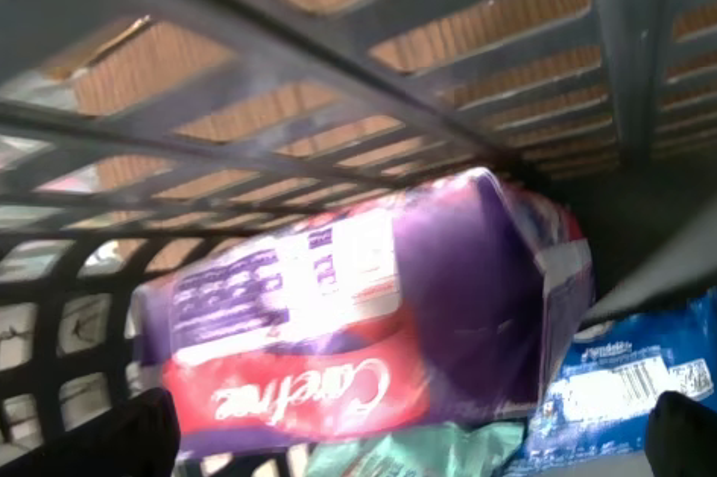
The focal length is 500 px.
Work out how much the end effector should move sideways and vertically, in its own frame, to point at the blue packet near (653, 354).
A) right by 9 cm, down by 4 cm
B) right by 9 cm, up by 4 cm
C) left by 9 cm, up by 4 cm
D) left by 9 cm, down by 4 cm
A)
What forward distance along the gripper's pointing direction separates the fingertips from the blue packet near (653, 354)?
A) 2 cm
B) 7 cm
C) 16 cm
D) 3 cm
B)
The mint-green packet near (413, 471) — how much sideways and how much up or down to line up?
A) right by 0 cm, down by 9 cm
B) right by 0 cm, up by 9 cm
A)
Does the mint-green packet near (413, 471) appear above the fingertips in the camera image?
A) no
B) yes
A)
